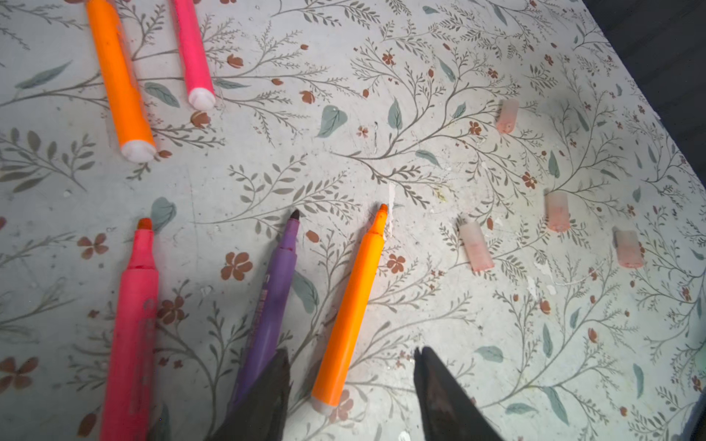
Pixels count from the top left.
(1) Which direction in the picture, left or right, would the pink pen at column 131, row 324 travel if it were pushed directly toward the gripper?
Solution: right
(2) If someone who confuses left with right were asked to point at the object on the left here, which would they point at, the pink pen at column 131, row 324 or the orange pen at column 353, row 301?
Solution: the orange pen
